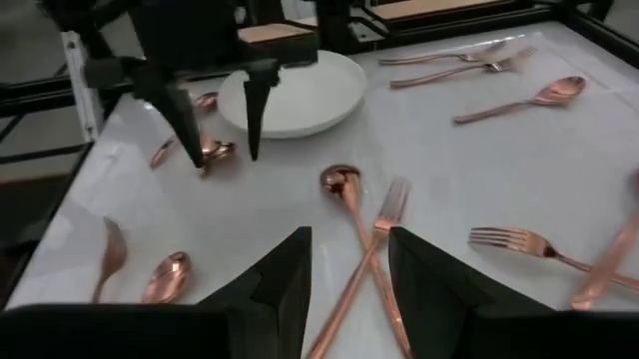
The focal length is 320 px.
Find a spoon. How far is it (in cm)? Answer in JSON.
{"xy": [172, 273], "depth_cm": 26.9}
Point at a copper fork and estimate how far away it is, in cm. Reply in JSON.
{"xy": [391, 212], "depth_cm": 30.2}
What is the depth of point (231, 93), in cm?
43.7
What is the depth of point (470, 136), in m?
0.362
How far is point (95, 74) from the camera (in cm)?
24.6
